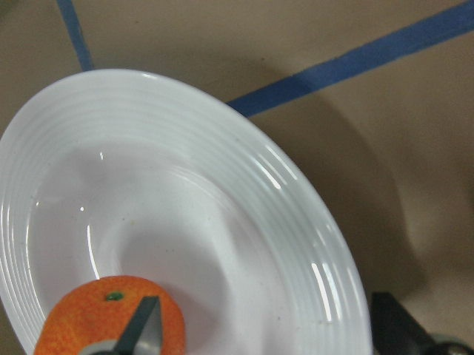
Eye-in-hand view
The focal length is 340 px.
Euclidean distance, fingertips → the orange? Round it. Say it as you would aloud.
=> Eight centimetres.
